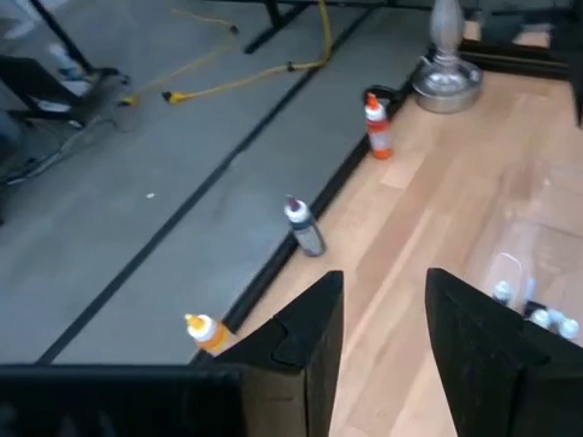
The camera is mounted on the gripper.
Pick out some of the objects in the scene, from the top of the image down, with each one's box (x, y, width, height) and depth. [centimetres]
yellow cable: [163, 0, 170, 104]; 282.3 cm
silver metal lamp base: [413, 59, 69, 55]; 72.1 cm
orange bottle: [366, 93, 26, 66]; 62.9 cm
small white-capped vial: [492, 280, 21, 25]; 46.3 cm
small white-capped vial: [530, 310, 20, 19]; 42.9 cm
yellow glue bottle: [185, 314, 49, 42]; 44.3 cm
small white-capped vial: [559, 318, 20, 22]; 42.2 cm

